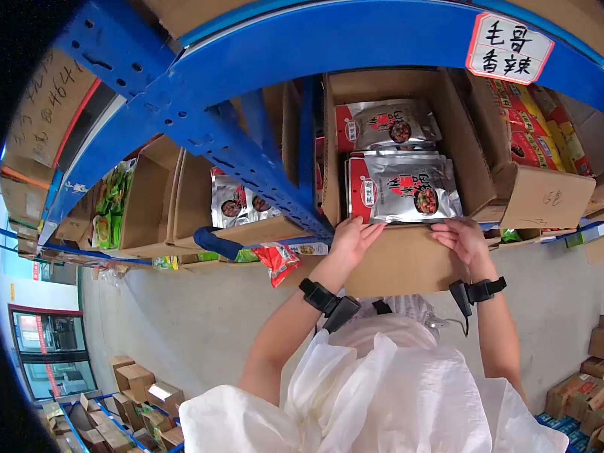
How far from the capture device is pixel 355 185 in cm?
48.3

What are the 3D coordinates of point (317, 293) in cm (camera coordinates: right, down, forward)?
(2.2, 10.5, 35.3)

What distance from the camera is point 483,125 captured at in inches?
11.87

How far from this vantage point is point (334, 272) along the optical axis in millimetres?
360

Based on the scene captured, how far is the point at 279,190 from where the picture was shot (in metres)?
0.338

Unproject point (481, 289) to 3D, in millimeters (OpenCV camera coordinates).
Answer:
(296, 103, 291)

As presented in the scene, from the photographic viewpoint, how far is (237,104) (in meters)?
0.188

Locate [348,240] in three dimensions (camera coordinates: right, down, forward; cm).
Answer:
(7.8, 2.4, 37.9)

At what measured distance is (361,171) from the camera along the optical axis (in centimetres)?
49.4

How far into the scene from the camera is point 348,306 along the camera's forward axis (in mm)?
347

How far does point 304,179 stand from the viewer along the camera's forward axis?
19.72 inches

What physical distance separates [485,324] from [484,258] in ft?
0.386

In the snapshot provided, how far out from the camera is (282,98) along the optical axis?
54.8 centimetres

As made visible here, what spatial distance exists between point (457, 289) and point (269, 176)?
0.371 meters
